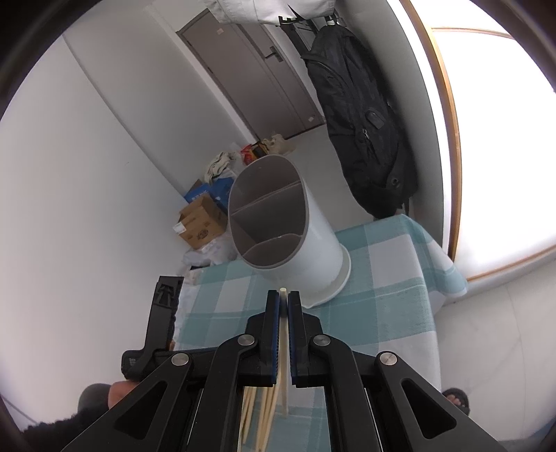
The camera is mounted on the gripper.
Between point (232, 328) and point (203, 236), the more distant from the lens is point (203, 236).
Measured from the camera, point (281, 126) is 92.1 in away.
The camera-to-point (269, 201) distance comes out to 9.9 in.
